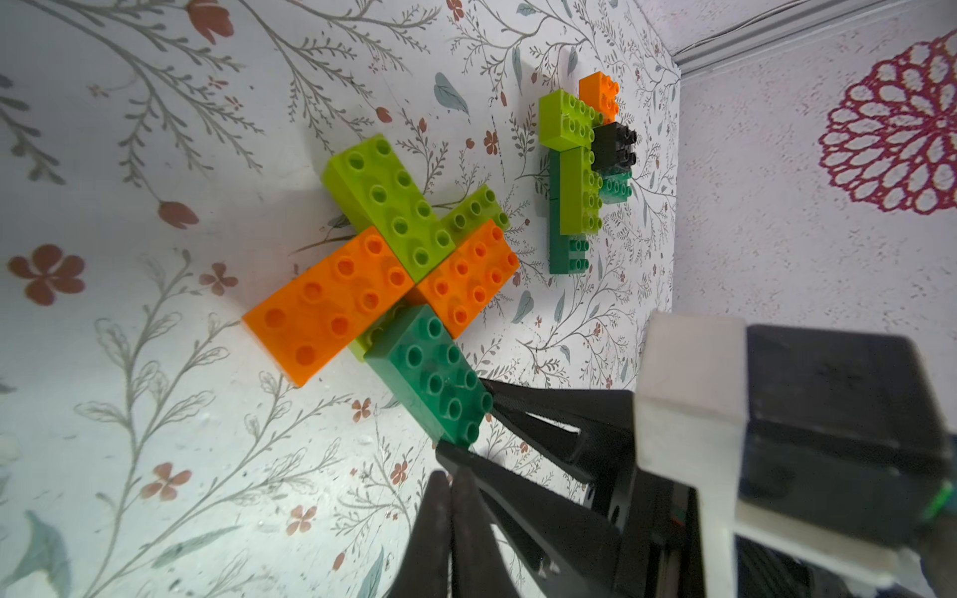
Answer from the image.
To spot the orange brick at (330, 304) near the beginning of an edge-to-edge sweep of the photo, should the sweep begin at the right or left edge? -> left
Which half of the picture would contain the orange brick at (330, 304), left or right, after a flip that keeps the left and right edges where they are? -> left
